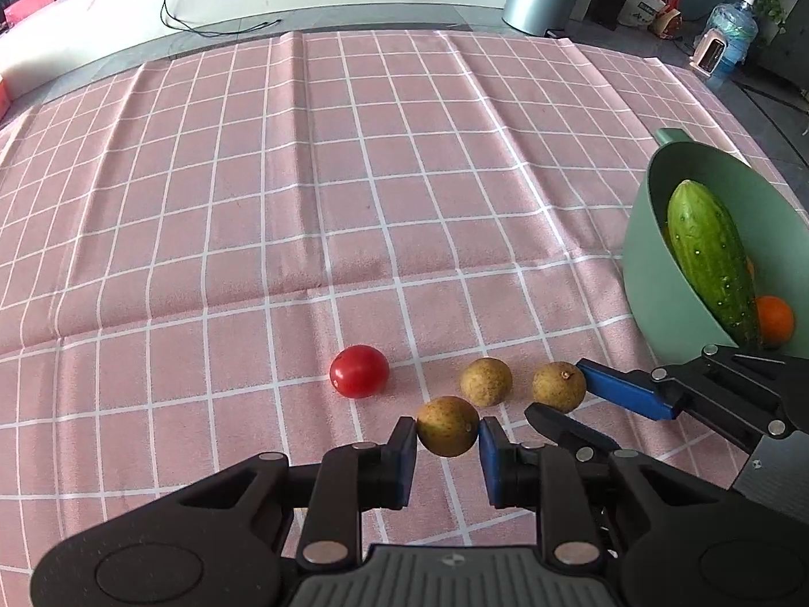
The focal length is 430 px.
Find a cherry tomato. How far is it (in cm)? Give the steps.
Location: (359, 371)
Endpoints: (332, 384), (385, 358)
Span in the image = √((385 - 332)² + (384 - 358)²) = 59 px
True span ≈ 2.9 cm
Distance = focal length · true span / span in the image = 430 · 2.9 / 59 = 21.1 cm
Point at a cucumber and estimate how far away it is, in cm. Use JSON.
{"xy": [709, 254], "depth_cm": 16.6}
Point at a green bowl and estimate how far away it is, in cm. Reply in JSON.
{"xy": [674, 322], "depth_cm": 20.9}
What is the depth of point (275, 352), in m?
0.214
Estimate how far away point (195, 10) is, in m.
0.949
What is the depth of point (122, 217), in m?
0.231
